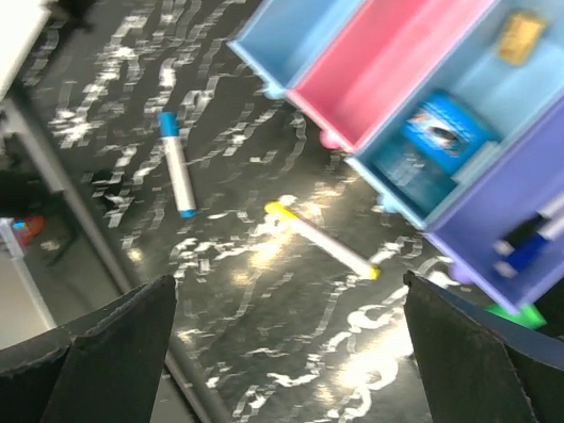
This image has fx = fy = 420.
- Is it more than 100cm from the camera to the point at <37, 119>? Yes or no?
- no
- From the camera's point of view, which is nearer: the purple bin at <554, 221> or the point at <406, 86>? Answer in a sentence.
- The closer one is the purple bin at <554, 221>.
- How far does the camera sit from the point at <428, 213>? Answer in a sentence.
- It's about 30.3cm away.
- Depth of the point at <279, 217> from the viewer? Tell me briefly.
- 41.2cm or so.
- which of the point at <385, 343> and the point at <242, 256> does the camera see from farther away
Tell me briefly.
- The point at <242, 256>.
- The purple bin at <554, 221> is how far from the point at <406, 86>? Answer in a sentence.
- That's roughly 16.1cm.
